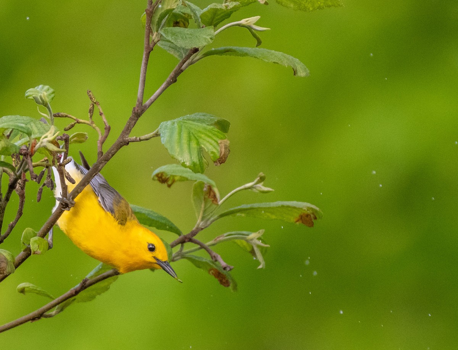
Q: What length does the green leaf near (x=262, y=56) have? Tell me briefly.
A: 0.063 metres end to end.
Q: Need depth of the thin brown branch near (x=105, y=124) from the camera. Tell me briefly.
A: 0.457 metres, roughly.
